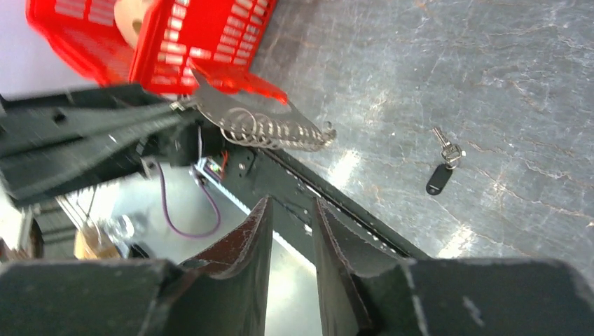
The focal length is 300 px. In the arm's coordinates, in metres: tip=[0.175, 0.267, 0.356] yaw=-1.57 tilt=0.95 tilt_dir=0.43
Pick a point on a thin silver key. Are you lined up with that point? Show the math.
Thin silver key: at (452, 153)
Going straight down, the gripper lands at: (411, 168)
Error right in the picture ≈ 0.055 m
Error up in the picture ≈ 0.023 m
Picture right, in the arm's axes = (cos(yaw), sin(yaw)) = (cos(-1.57), sin(-1.57)) = (0.001, -1.000)
Picture up, in the arm's axes = (-sin(yaw), cos(yaw)) = (1.000, 0.001)
Move = error right × picture right + error up × picture up = 0.055 × (0.001, -1.000) + 0.023 × (1.000, 0.001) = (0.023, -0.055) m
New position = tip + move = (0.175, 0.267) + (0.023, -0.055) = (0.198, 0.212) m
Distance to move = √(0.023² + (-0.055)²) = 0.060 m
Lined up (within 0.02 m)? 0.060 ≥ 0.02, so no
